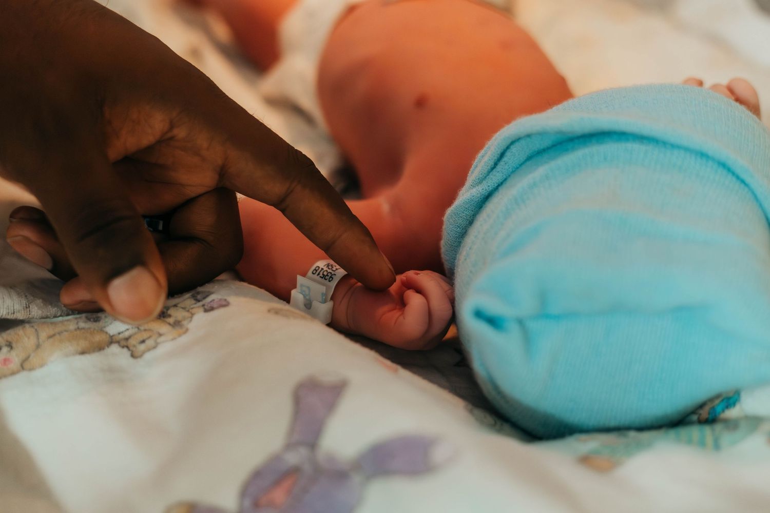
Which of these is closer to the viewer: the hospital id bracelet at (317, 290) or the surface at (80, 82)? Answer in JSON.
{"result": "surface at (80, 82)"}
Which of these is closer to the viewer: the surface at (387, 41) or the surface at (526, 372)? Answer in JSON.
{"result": "surface at (526, 372)"}
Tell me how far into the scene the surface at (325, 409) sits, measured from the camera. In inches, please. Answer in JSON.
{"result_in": 8.9}
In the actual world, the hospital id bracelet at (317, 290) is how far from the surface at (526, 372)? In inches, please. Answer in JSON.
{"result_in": 4.1}
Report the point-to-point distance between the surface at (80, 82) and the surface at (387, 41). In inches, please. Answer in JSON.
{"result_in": 7.8}
